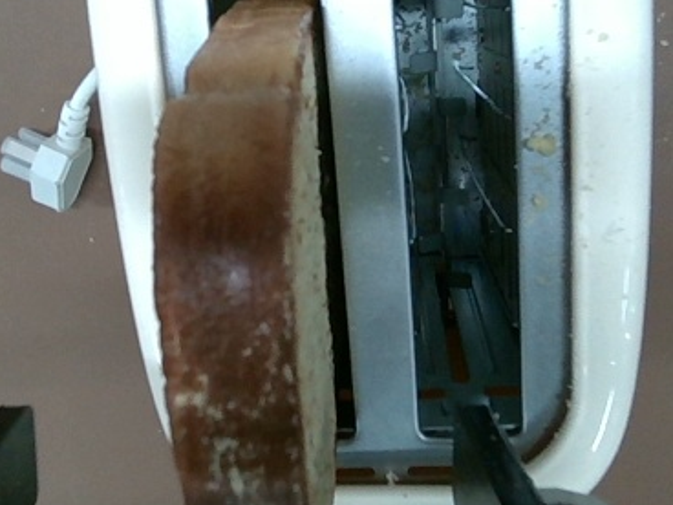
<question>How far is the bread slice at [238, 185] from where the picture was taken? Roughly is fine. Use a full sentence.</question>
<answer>The bread slice at [238, 185] has a depth from the camera of 9 centimeters.</answer>
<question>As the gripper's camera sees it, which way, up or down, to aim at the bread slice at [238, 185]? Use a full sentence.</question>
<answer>For the jaws to point directly at the bread slice at [238, 185], the camera frame direction is up.</answer>
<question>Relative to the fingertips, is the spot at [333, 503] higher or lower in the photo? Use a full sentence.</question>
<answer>In the photo, the spot at [333, 503] appears lower than the fingertips.</answer>
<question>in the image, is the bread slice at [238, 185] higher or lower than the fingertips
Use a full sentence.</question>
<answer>In the image, the bread slice at [238, 185] appears higher than the fingertips.</answer>
